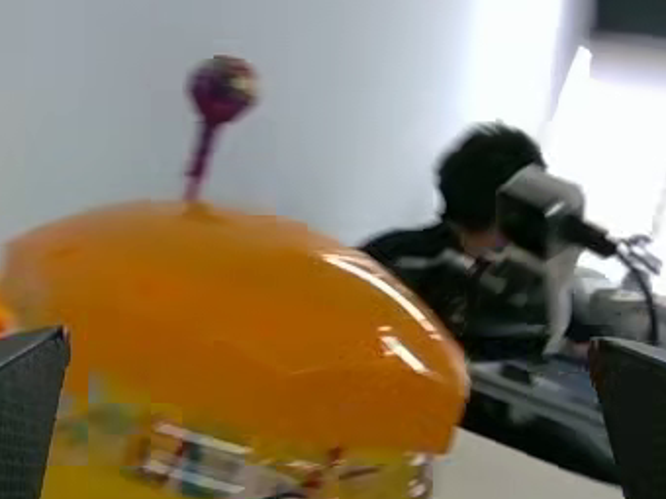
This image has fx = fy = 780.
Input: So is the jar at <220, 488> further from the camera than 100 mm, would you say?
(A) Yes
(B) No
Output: A
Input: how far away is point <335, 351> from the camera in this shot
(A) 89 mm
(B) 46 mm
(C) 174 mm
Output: C
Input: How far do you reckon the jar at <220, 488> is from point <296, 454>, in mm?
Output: 18 mm
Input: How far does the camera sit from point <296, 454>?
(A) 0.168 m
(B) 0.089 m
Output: A
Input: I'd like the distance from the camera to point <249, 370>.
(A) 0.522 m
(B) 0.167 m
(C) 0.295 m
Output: B
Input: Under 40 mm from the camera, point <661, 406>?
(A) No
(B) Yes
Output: A
